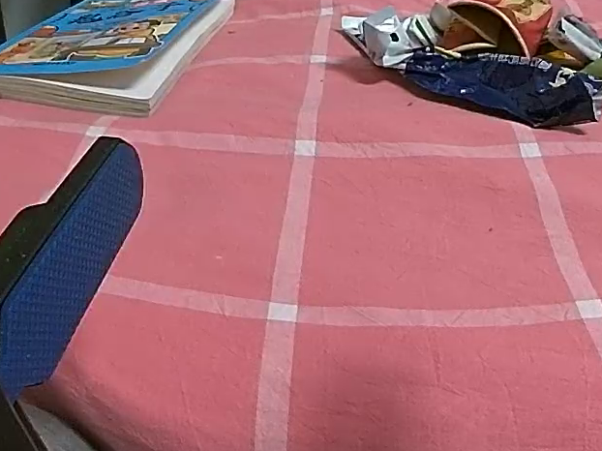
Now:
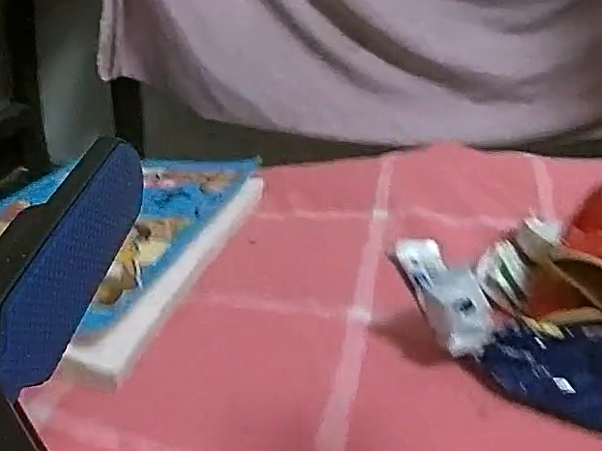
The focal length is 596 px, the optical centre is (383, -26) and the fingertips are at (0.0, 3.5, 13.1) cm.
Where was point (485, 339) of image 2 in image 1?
[407, 58]
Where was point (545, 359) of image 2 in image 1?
[451, 74]
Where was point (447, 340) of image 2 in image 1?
[380, 58]
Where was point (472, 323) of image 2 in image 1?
[399, 47]
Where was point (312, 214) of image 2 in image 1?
[274, 16]
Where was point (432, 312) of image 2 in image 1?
[368, 40]
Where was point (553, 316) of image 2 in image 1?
[456, 48]
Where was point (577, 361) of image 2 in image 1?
[474, 74]
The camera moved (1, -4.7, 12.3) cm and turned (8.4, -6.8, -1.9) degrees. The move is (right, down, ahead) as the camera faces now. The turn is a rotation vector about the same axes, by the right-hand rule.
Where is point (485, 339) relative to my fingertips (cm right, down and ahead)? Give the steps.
Match in image 1: (407, 58)
Lens distortion: too large to triangulate
Depth by eye ~ 20.4 cm
Right of the camera ~ 4.1 cm
Down from the camera ~ 14.6 cm
From the fingertips = (right, down, depth) - fingertips = (4.1, 14.6, 20.4) - (0.0, 3.5, 13.1) = (4.1, 11.1, 7.3) cm
Is that point where the fingertips would close? no
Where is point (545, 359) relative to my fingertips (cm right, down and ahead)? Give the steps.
Match in image 1: (451, 74)
Lens distortion: too large to triangulate
Depth by eye ~ 19.1 cm
Right of the camera ~ 6.3 cm
Down from the camera ~ 15.1 cm
From the fingertips = (right, down, depth) - fingertips = (6.3, 15.1, 19.1) - (0.0, 3.5, 13.1) = (6.3, 11.6, 6.0) cm
Is that point where the fingertips would close? no
